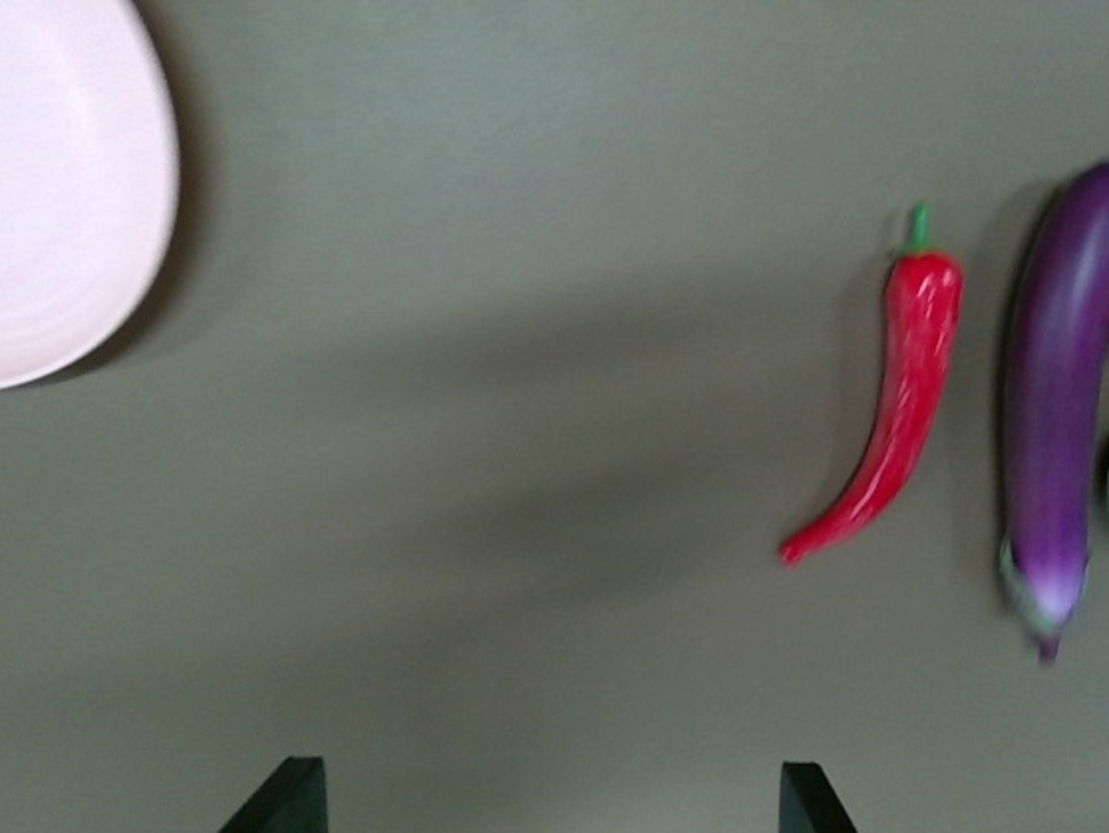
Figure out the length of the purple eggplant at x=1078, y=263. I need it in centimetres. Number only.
22.0
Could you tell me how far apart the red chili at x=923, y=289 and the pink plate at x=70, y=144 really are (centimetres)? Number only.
34.2
